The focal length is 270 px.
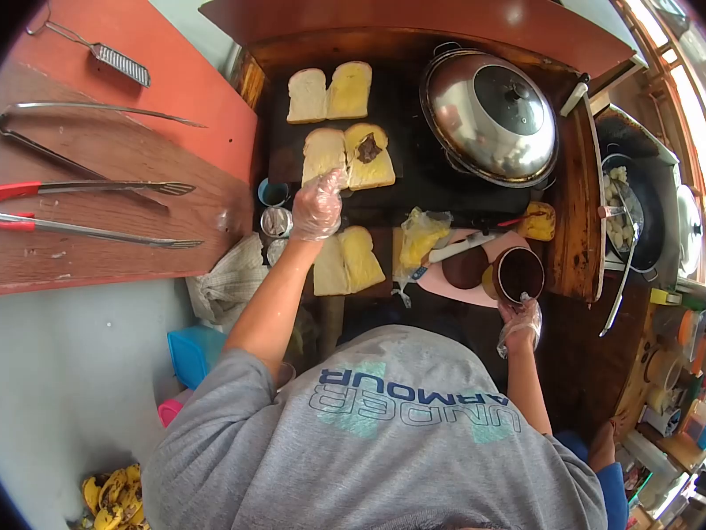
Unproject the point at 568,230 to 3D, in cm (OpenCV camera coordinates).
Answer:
(52.4, -9.0, 50.6)

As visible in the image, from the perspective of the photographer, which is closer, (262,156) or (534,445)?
(534,445)

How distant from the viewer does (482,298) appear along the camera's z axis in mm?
657

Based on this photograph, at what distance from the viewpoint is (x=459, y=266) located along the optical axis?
65.7 centimetres

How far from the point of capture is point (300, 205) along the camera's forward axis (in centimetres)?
43.0

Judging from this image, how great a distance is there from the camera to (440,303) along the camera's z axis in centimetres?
121.9

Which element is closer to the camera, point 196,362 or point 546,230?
point 196,362

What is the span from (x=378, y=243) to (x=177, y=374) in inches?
23.08

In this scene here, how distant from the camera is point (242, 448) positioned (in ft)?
0.575

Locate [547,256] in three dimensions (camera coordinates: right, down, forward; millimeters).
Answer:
(525, -28, 601)

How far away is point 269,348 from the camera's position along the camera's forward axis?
0.390 meters

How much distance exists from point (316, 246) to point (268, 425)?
30.7 cm

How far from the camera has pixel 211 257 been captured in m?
0.480

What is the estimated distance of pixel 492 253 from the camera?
0.644m

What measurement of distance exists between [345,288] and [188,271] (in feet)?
1.244

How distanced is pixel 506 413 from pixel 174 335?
627 millimetres

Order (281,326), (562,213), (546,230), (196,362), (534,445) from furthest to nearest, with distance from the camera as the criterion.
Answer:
(546,230)
(562,213)
(196,362)
(281,326)
(534,445)

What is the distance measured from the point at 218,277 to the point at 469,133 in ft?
1.840

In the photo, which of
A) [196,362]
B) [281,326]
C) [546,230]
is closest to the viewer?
[281,326]

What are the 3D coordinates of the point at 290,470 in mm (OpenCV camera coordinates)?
(-51, 160, 165)

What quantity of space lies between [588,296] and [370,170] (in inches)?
21.29

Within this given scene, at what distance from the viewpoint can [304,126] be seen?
55.8cm

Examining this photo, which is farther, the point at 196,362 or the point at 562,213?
the point at 562,213
